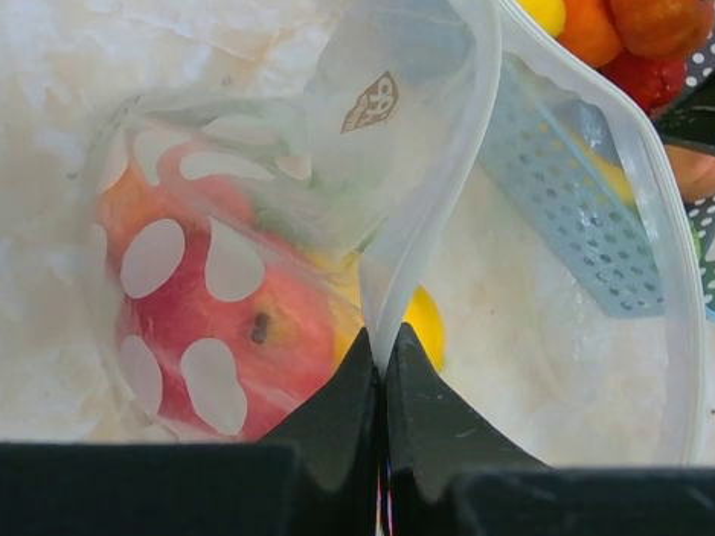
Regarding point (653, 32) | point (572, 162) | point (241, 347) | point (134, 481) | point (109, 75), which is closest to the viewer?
point (134, 481)

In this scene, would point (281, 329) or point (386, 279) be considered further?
point (281, 329)

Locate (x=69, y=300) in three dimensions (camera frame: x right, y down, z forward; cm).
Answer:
(-13.7, 1.6, 32.0)

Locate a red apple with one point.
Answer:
(218, 323)

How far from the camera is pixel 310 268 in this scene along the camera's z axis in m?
0.231

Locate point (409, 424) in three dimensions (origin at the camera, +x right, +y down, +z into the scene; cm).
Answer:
(0.7, 2.1, 9.0)

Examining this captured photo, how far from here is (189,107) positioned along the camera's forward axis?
0.361 m

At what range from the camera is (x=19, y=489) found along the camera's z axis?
3.4 cm

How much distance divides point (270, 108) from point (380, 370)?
0.939 feet

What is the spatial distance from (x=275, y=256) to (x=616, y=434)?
34.4 cm

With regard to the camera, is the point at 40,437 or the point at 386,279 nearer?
the point at 386,279

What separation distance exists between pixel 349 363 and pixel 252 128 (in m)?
0.271

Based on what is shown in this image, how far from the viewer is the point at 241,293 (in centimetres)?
21.9

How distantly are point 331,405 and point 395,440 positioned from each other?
0.014 meters

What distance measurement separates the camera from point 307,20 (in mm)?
407

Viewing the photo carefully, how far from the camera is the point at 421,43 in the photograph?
16.9 centimetres

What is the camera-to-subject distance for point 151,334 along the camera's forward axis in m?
0.218

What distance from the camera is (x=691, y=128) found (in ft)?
1.255
